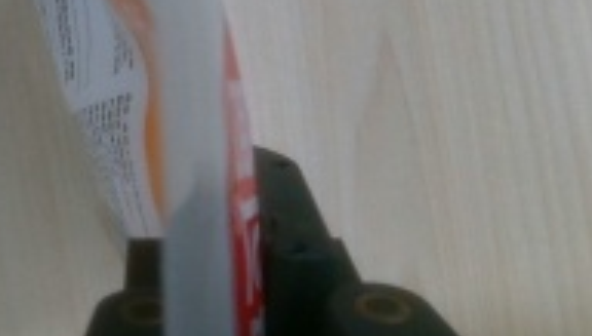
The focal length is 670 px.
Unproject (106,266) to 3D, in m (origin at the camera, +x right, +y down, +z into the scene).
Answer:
(-0.064, 0.033, 0.219)

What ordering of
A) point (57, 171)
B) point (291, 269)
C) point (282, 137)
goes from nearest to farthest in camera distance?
1. point (291, 269)
2. point (57, 171)
3. point (282, 137)

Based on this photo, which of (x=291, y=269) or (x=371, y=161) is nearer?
(x=291, y=269)

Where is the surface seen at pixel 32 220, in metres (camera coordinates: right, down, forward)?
(-0.087, 0.018, 0.211)

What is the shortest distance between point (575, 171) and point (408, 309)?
228 millimetres

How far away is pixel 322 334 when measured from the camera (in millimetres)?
72

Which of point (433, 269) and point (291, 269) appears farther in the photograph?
point (433, 269)

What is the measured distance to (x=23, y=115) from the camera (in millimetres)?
209

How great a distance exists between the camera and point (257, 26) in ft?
0.775

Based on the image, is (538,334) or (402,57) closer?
(402,57)

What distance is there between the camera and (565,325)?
28.2cm

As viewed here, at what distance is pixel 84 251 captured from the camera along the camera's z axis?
21.7 cm

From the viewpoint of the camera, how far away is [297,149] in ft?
0.796

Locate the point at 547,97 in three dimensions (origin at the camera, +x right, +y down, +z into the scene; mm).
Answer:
(93, -27, 277)

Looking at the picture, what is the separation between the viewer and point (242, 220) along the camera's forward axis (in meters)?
0.088

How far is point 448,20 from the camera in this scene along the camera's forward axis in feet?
0.858

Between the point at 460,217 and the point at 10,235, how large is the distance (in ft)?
0.535

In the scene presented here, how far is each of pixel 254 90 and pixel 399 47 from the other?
0.187 feet

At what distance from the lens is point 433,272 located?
26.2 cm

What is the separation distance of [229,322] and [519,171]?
215 millimetres

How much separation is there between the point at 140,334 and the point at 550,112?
0.790ft

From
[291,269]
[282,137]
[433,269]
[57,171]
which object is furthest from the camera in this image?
[433,269]
